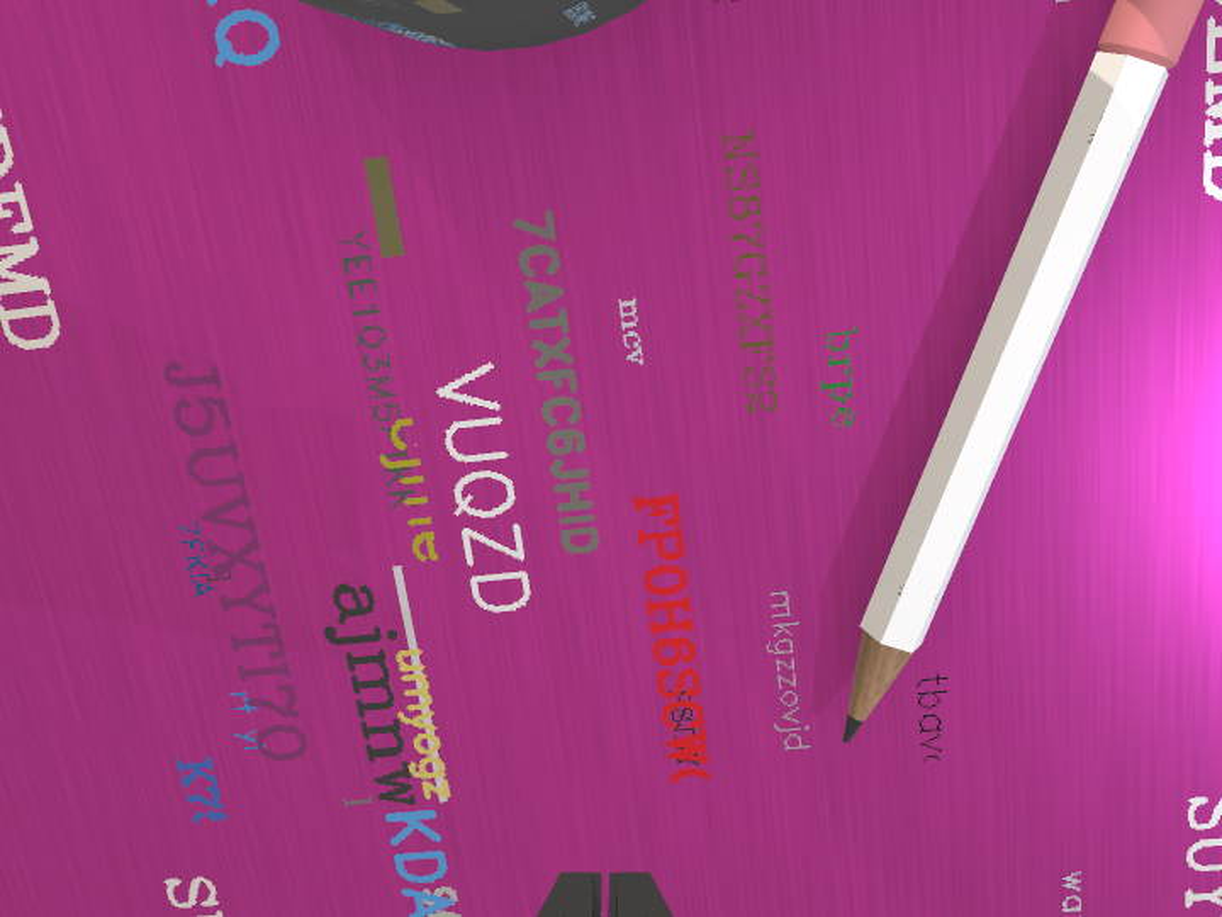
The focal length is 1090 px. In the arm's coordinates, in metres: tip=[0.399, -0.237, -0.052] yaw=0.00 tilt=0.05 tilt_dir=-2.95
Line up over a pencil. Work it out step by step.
Pencil: at (1019, 333)
Where the gripper would land: (619, 720)
Error right in the picture: about 0.052 m
Error up in the picture: about 0.064 m
Picture right, in the arm's axes = (cos(yaw), sin(yaw)) = (cos(0.00), sin(0.00)) = (1.000, 0.000)
Picture up, in the arm's axes = (-sin(yaw), cos(yaw)) = (0.000, 1.000)
Move = error right * picture right + error up * picture up = 0.052 * (1.000, 0.000) + 0.064 * (0.000, 1.000) = (0.052, 0.064) m
Target = tip + move = (0.399, -0.237) + (0.052, 0.064) = (0.451, -0.173) m
Length of the move = sqrt(0.052^2 + 0.064^2) = 0.082 m
Lined up already (within 0.02 m)? 0.082 >= 0.02, so no
